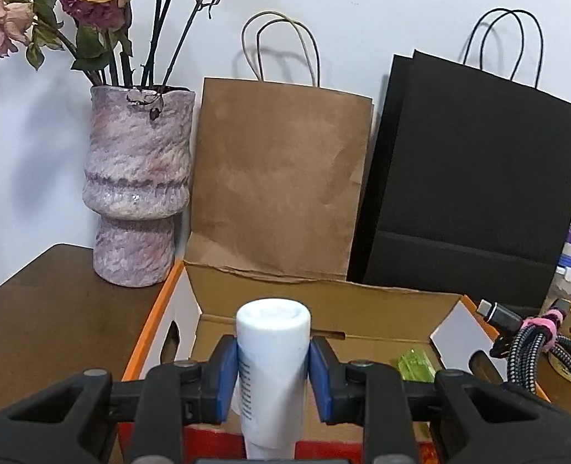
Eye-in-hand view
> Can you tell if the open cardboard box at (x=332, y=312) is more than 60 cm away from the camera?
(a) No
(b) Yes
a
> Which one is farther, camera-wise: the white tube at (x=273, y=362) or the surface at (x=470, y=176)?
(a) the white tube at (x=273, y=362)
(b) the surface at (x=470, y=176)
b
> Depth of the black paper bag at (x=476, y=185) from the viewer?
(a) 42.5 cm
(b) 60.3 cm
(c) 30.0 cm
a
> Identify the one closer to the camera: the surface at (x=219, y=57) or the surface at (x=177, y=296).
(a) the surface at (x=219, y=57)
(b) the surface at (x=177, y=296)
b
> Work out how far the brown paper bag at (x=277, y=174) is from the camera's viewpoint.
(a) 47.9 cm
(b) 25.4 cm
a
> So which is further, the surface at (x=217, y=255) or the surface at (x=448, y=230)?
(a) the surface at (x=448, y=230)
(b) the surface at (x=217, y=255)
b
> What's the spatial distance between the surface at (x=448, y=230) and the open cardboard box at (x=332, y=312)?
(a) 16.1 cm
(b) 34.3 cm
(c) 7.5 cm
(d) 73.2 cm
a
